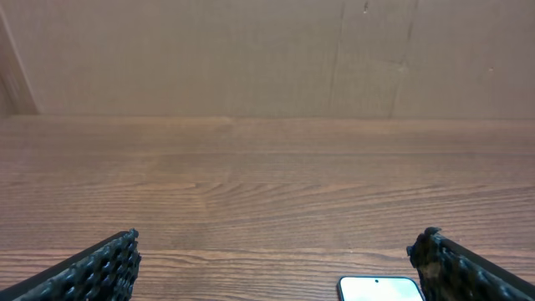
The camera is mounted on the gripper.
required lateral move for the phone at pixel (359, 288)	right
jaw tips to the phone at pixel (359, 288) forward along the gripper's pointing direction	10cm
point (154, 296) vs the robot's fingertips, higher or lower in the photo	lower
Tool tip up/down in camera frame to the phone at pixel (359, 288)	down
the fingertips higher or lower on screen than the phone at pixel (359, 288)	higher
